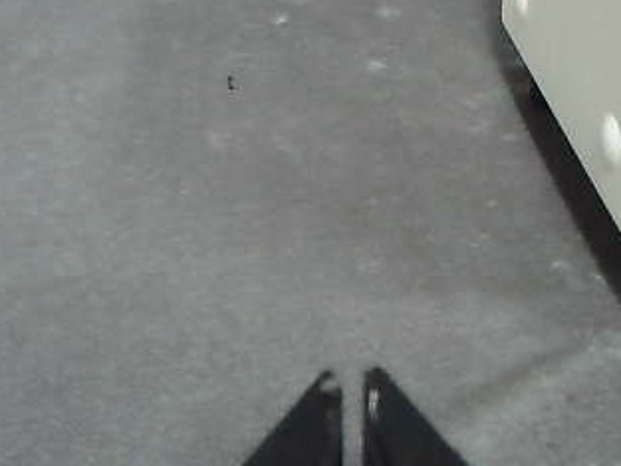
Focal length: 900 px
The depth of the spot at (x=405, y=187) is 38.0 cm.
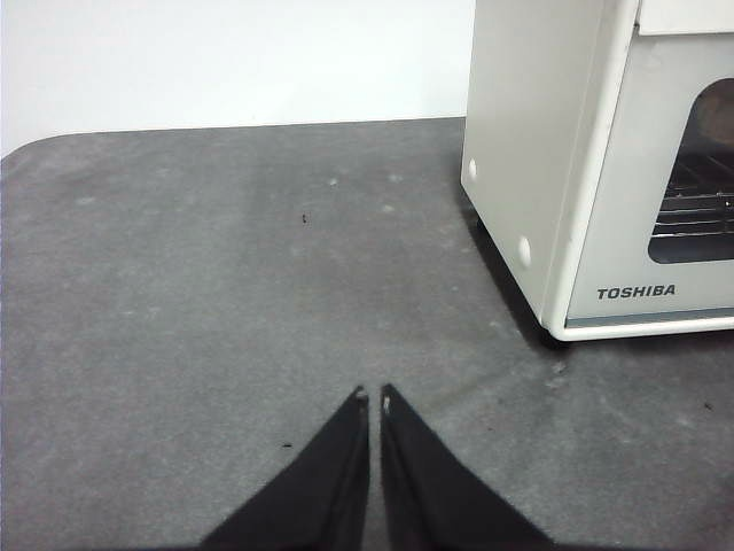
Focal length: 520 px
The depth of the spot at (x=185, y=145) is 63.8 cm.
